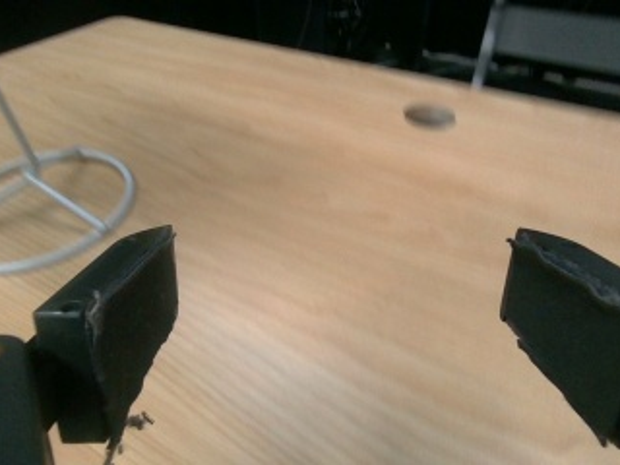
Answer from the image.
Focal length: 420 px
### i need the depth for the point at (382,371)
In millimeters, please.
216 mm

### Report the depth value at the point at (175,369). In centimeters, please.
21.4 cm

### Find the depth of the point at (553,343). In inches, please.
3.1 in

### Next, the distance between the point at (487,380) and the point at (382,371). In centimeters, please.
5.2 cm

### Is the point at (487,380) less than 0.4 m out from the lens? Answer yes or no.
Yes

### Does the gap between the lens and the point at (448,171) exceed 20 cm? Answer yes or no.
Yes

